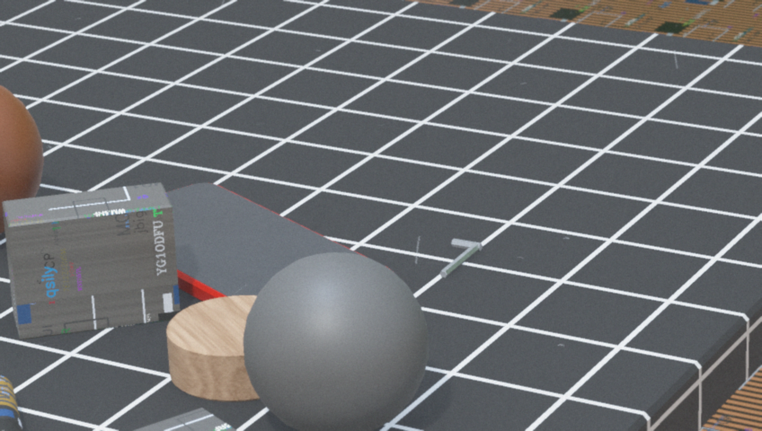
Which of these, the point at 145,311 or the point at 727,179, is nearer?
the point at 145,311

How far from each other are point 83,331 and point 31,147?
0.11 m

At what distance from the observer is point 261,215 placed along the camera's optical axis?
1107mm

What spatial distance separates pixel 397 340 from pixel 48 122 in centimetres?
40.2

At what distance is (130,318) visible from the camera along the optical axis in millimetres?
1024

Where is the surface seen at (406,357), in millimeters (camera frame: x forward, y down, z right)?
(901, 50, 9)

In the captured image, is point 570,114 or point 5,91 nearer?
point 5,91

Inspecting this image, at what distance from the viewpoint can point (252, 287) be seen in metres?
1.04

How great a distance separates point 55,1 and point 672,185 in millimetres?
441

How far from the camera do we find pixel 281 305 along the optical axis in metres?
0.90

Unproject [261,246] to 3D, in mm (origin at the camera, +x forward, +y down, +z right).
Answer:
(1076, 13, -50)

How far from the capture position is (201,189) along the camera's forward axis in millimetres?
1139

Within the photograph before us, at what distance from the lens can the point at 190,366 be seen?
3.145 feet

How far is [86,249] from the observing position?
1.01 m

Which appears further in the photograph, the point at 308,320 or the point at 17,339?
the point at 17,339

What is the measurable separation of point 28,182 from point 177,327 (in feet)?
0.49

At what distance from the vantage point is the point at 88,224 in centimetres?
100.6
